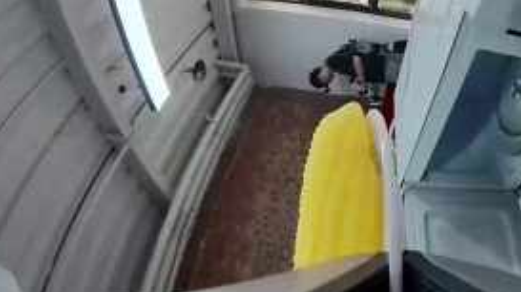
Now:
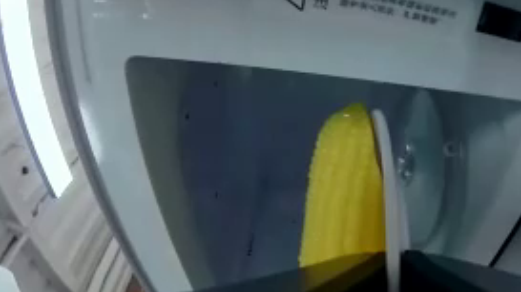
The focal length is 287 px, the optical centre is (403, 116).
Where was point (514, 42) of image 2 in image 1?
out of view
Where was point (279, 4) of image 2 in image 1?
out of view
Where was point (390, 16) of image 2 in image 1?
out of view
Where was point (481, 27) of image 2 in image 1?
out of view
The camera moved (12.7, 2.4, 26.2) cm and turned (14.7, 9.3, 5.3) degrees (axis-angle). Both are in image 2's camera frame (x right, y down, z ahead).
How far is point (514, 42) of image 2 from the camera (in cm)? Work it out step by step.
In image 1: out of view, so can't triangulate
Estimated depth ~ 11.2 cm
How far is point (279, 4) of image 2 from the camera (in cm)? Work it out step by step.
In image 1: out of view, so can't triangulate
Estimated depth ~ 8.6 cm
